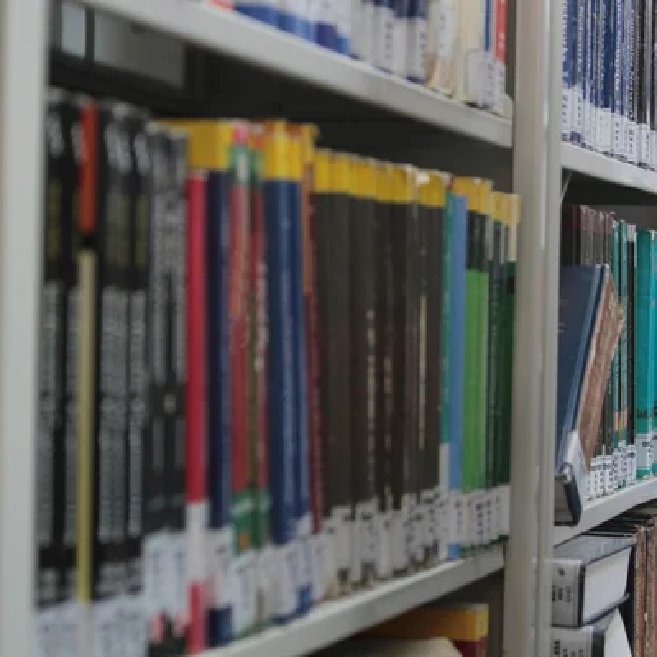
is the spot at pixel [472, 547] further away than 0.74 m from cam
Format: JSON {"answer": true}
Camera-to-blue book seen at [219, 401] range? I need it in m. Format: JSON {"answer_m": 1.27}
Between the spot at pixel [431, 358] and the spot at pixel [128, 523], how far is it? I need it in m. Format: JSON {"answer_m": 0.37}
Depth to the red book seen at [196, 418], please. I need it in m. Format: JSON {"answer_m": 1.26}
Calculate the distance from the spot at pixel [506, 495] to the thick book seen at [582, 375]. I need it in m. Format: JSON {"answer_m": 0.19}
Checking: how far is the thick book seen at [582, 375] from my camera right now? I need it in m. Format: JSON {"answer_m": 1.82}
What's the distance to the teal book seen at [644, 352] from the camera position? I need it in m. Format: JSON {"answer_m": 2.08}
